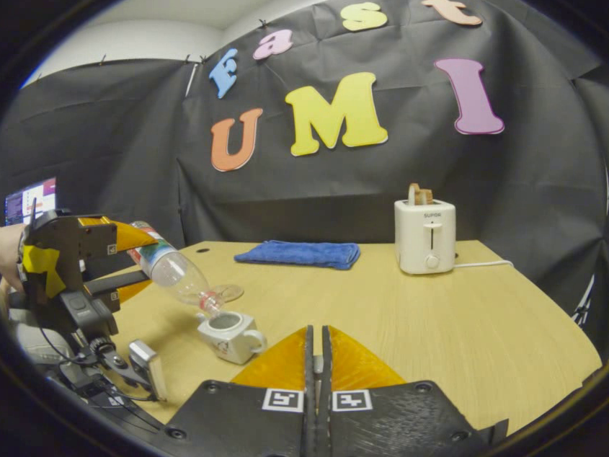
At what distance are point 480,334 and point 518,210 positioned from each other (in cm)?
48.9

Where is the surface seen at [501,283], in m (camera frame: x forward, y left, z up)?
(0.310, -0.380, -0.124)

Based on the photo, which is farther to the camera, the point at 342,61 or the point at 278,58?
the point at 278,58

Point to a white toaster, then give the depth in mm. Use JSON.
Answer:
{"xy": [425, 236], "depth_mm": 412}

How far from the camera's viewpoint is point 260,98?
0.848 m

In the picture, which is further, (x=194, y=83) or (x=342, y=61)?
(x=194, y=83)

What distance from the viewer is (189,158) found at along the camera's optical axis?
3.525 ft

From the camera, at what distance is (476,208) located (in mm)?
526

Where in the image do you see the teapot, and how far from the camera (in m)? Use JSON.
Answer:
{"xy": [230, 334], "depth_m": 0.219}

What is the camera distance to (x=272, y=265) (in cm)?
62.5

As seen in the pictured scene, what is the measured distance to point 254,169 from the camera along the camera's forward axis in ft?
2.913

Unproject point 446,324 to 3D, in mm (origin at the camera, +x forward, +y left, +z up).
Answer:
(256, -200, -157)

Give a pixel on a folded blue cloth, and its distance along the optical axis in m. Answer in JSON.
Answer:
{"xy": [299, 254], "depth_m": 0.634}

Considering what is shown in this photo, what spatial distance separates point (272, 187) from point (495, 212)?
2.513 ft

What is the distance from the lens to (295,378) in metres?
0.081

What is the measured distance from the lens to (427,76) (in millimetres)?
472

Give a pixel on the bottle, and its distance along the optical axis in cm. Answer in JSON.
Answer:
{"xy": [175, 272], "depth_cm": 23.4}

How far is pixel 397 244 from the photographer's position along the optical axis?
54.9 cm

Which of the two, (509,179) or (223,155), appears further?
(223,155)

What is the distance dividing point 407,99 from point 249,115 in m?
0.672

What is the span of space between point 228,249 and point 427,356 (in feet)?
2.595
